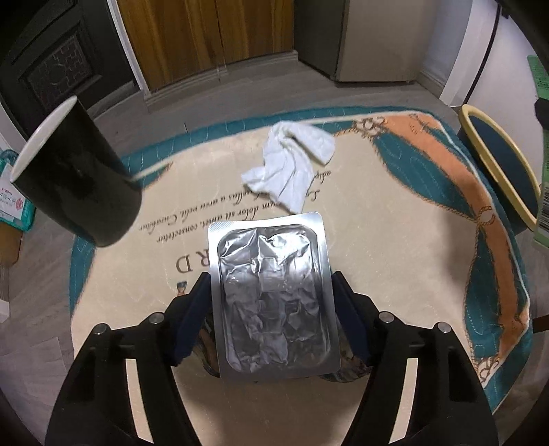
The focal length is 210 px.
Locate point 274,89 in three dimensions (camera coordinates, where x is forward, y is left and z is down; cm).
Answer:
(63.2, -0.8, -47.6)

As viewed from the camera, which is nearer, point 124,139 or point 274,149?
point 274,149

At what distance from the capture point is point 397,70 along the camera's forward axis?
0.60 meters

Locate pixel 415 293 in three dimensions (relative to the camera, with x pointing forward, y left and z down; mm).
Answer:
(126, -108, 52)

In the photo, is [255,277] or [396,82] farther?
[396,82]

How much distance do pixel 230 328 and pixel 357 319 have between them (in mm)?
64

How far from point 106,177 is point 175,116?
0.62 meters

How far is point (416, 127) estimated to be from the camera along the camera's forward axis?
0.648ft

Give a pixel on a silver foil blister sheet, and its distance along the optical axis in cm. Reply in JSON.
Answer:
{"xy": [270, 295], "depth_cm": 10.4}

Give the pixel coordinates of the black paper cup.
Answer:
(75, 175)

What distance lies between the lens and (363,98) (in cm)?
61.4

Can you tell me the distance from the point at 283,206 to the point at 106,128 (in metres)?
0.97

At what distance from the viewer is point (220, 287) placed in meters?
0.11

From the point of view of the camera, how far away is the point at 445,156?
17.9 cm

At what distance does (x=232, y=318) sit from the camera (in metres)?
0.10

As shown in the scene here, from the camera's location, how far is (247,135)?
7.40 inches

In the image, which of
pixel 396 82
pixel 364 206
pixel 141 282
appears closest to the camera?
pixel 141 282

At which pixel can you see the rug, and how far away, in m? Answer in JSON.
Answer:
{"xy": [394, 240], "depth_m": 0.146}

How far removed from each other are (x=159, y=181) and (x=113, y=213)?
0.06m

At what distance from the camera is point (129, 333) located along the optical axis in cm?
6.1
